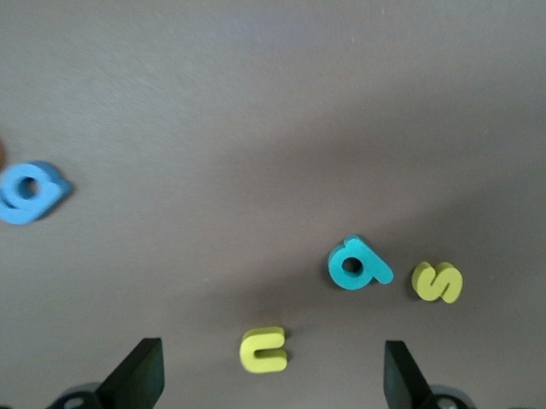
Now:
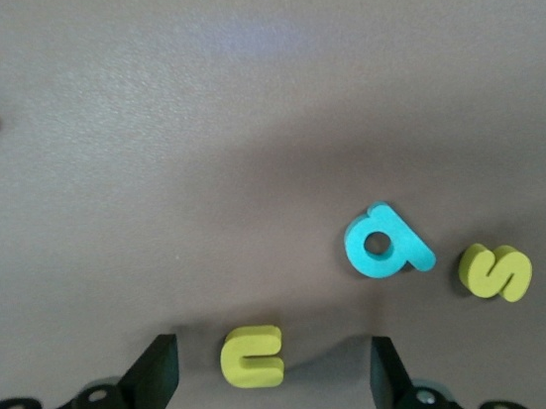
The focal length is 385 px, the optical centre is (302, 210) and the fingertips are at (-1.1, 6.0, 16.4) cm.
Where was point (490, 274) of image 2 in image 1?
[432, 284]
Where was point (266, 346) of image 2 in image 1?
[273, 342]
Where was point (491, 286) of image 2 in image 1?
[434, 293]
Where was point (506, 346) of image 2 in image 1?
[447, 335]
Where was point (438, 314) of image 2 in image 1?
[397, 313]
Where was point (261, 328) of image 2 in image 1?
[269, 328]
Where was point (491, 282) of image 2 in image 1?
[434, 290]
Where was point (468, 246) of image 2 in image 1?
[417, 264]
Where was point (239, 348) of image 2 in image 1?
[253, 343]
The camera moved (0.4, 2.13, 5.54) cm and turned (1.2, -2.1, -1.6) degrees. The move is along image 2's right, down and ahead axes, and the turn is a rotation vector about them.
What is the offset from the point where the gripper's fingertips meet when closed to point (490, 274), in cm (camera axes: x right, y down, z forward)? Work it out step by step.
Match in image 1: (432, 284)
Lens distortion: small
With the camera's turn undone = (432, 284) rotated by (-1.2, 2.1, 1.6) degrees = (446, 297)
Parallax in x = 446 − 490 = -44 px
Pixels from centre = 446 − 302 = 144 px
Depth = (focal length × move right − pixels from centre × move ahead) / parallax = (385 × 0.4 − 144 × 5.54) / (-44) = (154 − 797.76) / (-44) = -643.76 / (-44) = 14.6 cm
Right of the camera = (x − centre x) × depth / focal length = (490 − 302) × 14.6 / 385 = 7.1 cm
Down from the camera = (y − centre y) × depth / focal length = (274 − 210) × 14.6 / 385 = 2.4 cm
From the fingertips = (right, down, depth) − fingertips = (7.1, 2.4, 14.6) − (-1.1, 6.0, 16.4) = (8.2, -3.6, -1.8) cm
Would closing now pinch that exact spot? no
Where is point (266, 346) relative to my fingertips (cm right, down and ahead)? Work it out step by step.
Match in image 1: (273, 342)
Lens distortion: small
With the camera's turn undone = (273, 342) rotated by (-1.2, 2.1, 1.6) degrees = (283, 350)
Parallax in x = 283 − 266 = 17 px
Pixels from centre = 283 − 302 = -19 px
Depth = (focal length × move right − pixels from centre × move ahead) / parallax = (385 × 0.4 − (-19) × 5.54) / 17 = (154 − (-105.26)) / 17 = 259.26 / 17 = 15.3 cm
Right of the camera = (x − centre x) × depth / focal length = (266 − 302) × 15.3 / 385 = -1.4 cm
Down from the camera = (y − centre y) × depth / focal length = (346 − 210) × 15.3 / 385 = 5.4 cm
From the fingertips = (right, down, depth) − fingertips = (-1.4, 5.4, 15.3) − (-1.1, 6.0, 16.4) = (-0.3, -0.6, -1.1) cm
Would closing now pinch that exact spot? yes
